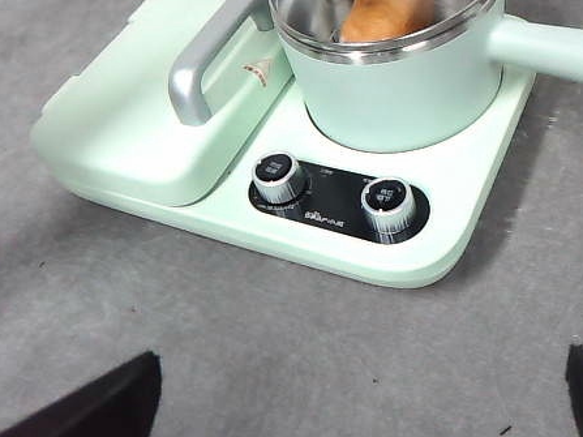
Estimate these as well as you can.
**Left/right offset of the orange-brown potato at x=386, y=7 with respect to the end effector?**
Right by 0.6 inches

**Would the gripper still be short of the orange-brown potato at x=386, y=7 after advancing 8 inches in the direction it points? Write 1 for yes and 0 for no.**
1

**In the hand cam, gripper up or down to aim squarely at the orange-brown potato at x=386, y=7?**
Up

